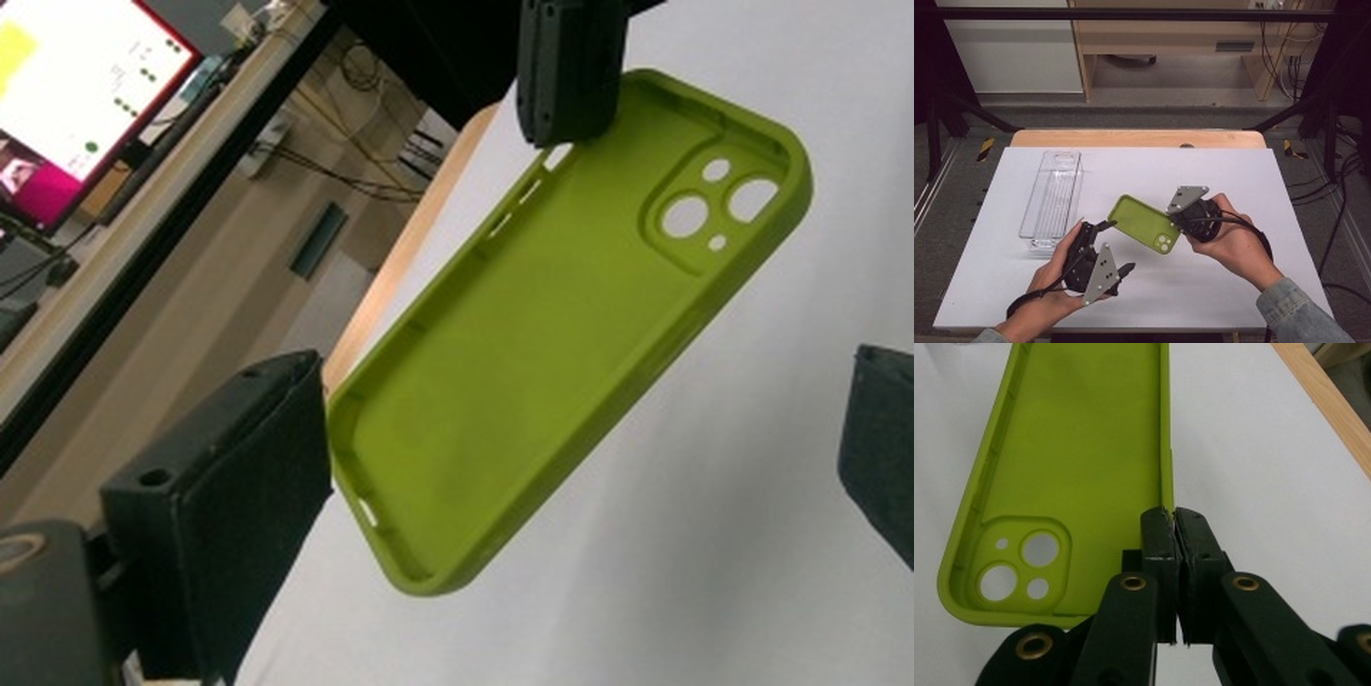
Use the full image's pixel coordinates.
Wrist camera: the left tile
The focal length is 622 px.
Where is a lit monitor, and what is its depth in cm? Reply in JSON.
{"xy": [43, 86], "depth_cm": 146.7}
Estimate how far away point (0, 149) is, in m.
1.44
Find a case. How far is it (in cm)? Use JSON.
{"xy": [557, 329], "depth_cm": 17.9}
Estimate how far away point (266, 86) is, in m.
1.18
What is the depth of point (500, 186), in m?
0.51
